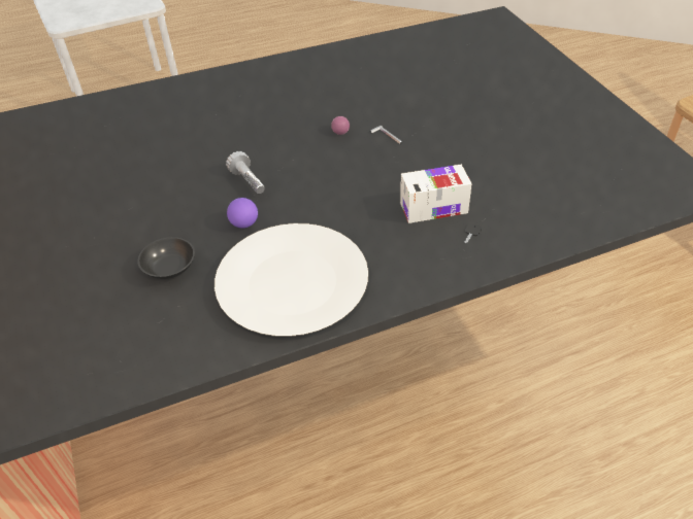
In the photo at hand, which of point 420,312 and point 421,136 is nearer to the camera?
point 420,312

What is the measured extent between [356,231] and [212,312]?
310 mm

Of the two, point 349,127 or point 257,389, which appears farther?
point 257,389

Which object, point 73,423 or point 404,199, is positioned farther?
point 404,199

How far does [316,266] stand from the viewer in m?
1.216

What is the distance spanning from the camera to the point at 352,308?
1.122 meters

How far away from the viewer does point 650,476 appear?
1.721 m

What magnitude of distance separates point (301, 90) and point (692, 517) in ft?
4.698

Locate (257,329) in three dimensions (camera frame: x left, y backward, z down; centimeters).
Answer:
(14.4, -110.1, 11.2)

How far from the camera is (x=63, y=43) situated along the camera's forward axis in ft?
8.475

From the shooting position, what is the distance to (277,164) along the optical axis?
4.706 ft

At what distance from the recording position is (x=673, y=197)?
51.88 inches

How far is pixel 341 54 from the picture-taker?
1.749 metres

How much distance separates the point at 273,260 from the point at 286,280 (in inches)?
2.26

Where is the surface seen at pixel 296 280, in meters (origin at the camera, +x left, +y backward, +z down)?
(0.087, -1.194, 0.037)

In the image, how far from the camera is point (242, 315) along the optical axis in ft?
3.700

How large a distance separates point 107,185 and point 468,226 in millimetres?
732
